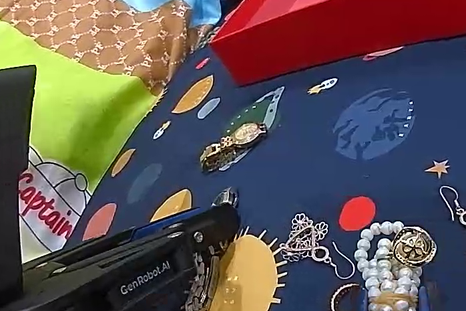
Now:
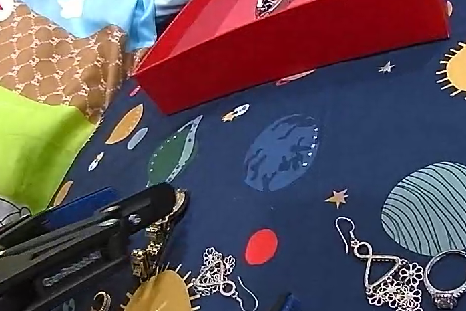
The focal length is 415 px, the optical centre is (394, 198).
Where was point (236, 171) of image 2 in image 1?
[324, 140]
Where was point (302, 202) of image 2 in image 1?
[399, 171]
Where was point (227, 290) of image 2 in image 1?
[319, 256]
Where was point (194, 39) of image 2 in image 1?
[269, 13]
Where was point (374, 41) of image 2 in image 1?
[462, 22]
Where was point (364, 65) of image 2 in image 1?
[454, 45]
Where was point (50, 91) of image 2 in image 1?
[111, 60]
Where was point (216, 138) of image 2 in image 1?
[300, 109]
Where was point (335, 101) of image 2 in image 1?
[428, 77]
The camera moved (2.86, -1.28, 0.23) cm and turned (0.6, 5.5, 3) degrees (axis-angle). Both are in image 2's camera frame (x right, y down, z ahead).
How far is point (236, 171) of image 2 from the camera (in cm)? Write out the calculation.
Same point in image 1: (324, 140)
Lens distortion: too large to triangulate
Depth by eye ≈ 23.2 cm
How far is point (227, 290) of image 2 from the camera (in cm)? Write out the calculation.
Same point in image 1: (319, 256)
Lens distortion: too large to triangulate
Depth by eye ≈ 18.5 cm
